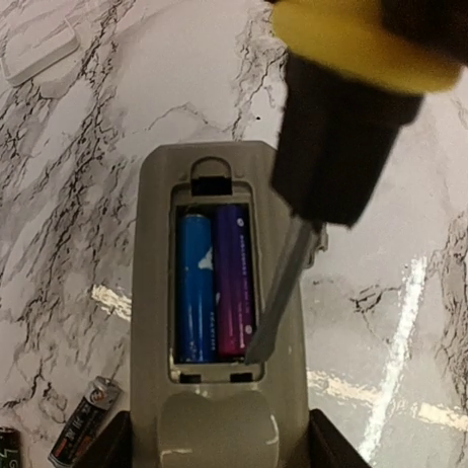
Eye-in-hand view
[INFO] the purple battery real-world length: 4.3 centimetres
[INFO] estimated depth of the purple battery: 9.0 centimetres
